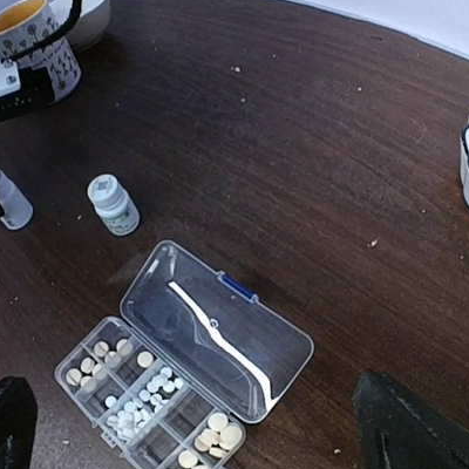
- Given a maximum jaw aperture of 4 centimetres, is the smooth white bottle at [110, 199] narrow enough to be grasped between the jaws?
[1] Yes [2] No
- [1]
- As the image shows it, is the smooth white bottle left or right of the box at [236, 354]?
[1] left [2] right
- [1]
